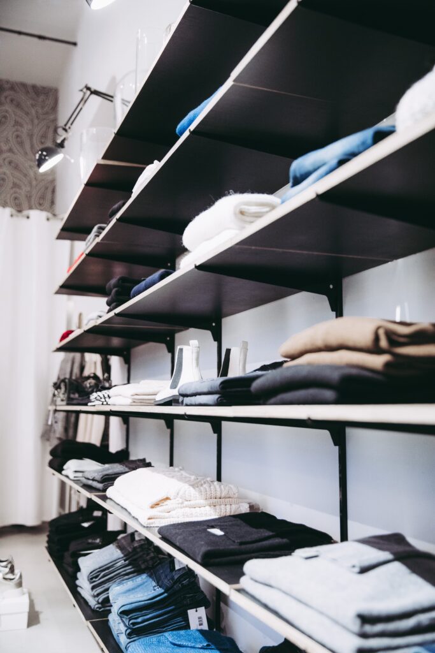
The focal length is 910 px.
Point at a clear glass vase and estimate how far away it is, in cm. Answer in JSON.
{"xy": [92, 148], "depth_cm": 364.7}
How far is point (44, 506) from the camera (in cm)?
509.1
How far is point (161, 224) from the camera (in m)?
2.915
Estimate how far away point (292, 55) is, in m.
1.954
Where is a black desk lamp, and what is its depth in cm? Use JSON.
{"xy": [65, 129], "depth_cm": 437.9}
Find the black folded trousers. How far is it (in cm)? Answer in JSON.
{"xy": [241, 538], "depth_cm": 212.5}
